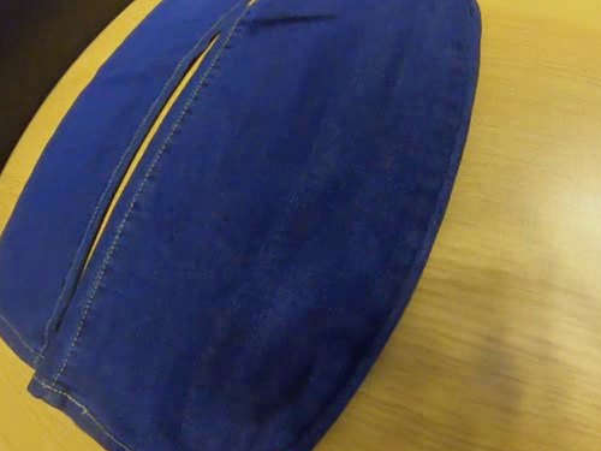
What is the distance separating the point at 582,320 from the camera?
9.9 cm

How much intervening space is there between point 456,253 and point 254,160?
0.363 feet

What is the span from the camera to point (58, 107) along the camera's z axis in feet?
1.327

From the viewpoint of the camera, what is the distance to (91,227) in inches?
9.50

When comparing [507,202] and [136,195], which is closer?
[507,202]

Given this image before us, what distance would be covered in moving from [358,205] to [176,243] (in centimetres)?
9.7

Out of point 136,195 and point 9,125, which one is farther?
point 9,125

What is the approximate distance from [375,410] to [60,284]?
0.233 metres

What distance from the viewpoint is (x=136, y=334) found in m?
0.178

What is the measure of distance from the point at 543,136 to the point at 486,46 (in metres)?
0.075

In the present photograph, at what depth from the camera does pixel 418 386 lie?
0.369ft

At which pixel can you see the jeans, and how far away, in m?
(269,202), 0.175 m

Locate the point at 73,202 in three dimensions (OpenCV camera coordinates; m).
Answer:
(-0.175, -0.029, 0.266)

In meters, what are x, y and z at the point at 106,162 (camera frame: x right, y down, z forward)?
(-0.145, -0.061, 0.266)

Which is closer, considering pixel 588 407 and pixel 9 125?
pixel 588 407

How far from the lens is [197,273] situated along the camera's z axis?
176 mm

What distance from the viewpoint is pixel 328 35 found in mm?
216

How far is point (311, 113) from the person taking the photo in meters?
0.190
